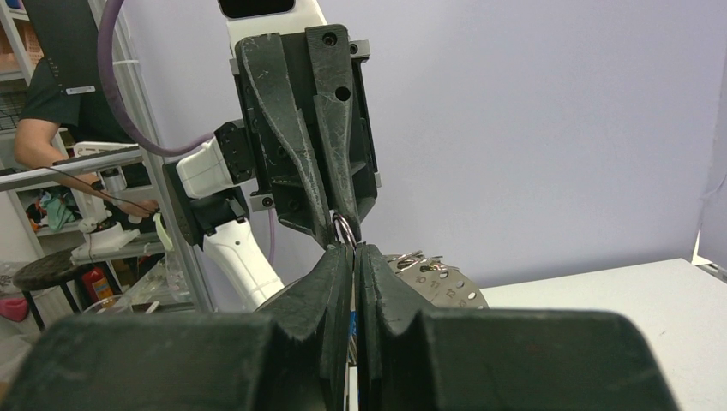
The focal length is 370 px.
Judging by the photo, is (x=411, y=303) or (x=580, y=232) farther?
(x=580, y=232)

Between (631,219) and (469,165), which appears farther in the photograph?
(631,219)

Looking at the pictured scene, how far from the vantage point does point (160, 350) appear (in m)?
0.032

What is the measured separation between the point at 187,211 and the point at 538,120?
2.015ft

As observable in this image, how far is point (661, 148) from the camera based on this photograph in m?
0.703

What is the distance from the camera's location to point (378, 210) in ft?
2.412

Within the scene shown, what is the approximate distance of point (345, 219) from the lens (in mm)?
151

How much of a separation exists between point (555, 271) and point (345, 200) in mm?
783

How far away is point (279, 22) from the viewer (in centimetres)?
21.0

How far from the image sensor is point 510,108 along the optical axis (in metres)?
0.669

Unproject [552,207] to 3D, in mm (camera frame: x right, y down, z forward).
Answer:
(384, 5, 743)

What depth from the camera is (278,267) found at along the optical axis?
771 millimetres

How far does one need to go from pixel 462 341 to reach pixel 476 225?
0.754 m

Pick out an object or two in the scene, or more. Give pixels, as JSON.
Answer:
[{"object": "keyring", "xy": [343, 232]}]

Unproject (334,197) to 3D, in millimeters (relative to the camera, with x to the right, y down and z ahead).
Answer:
(-11, -3, 159)

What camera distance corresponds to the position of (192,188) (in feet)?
1.669

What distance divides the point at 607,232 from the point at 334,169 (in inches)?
31.51

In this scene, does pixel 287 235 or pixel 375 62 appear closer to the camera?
pixel 375 62
